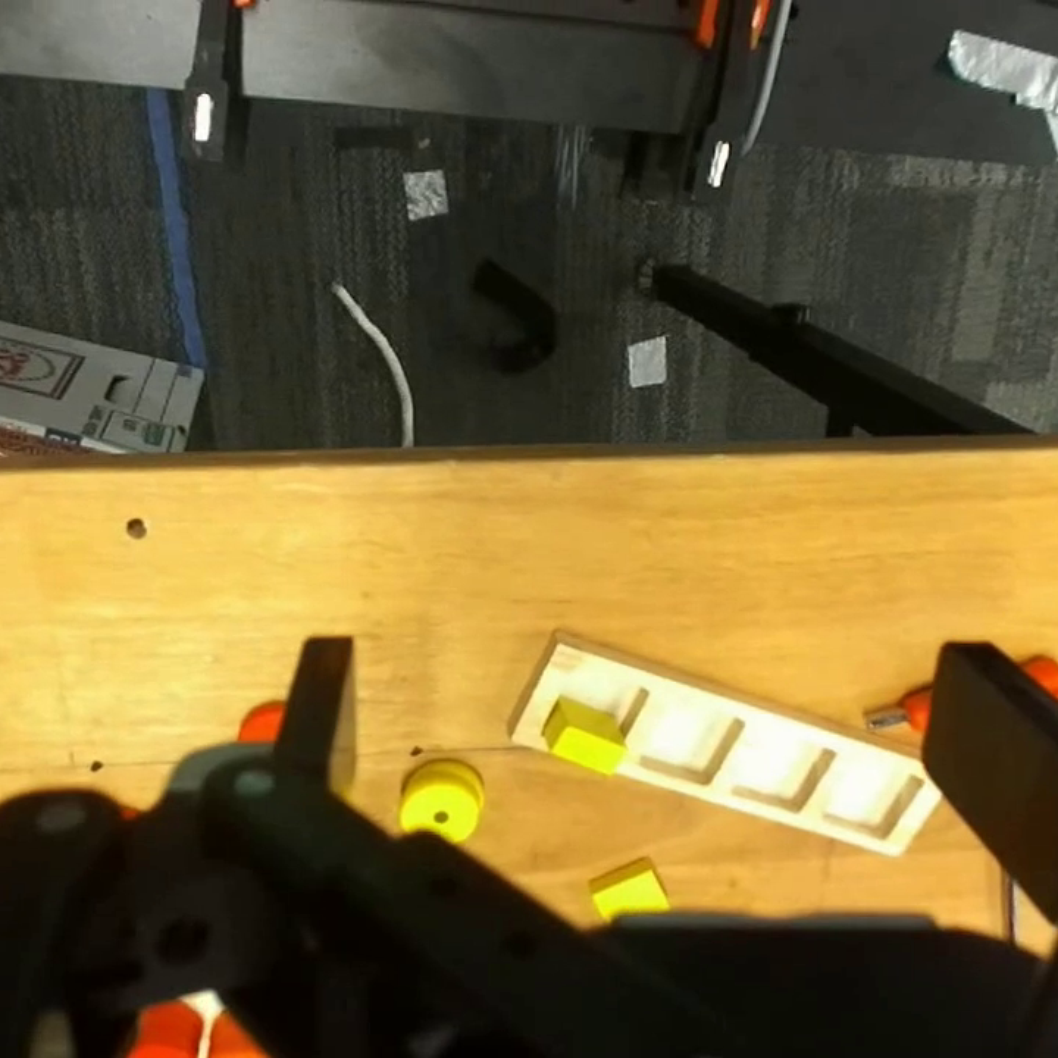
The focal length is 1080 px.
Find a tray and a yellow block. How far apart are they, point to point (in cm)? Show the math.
Tray: pixel (587, 675), depth ≈ 48.4 cm
Yellow block: pixel (587, 736), depth ≈ 47.0 cm
Offset across the image ≈ 2.5 cm
Depth offset = 48.4 − 47.0 = 1.4 cm
Distance = √(offset across the image² + depth offset²) = √(2.5² + 1.4²) = 2.9 cm
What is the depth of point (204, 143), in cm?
45.8
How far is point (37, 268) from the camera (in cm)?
121.9
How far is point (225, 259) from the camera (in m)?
1.237
